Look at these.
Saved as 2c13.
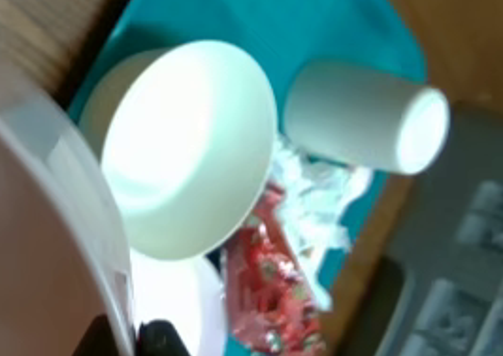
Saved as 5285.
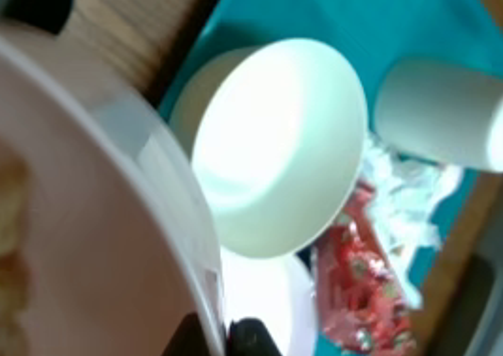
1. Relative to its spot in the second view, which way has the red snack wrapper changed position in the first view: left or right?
left
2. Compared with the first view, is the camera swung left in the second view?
yes
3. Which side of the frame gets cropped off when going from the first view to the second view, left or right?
right
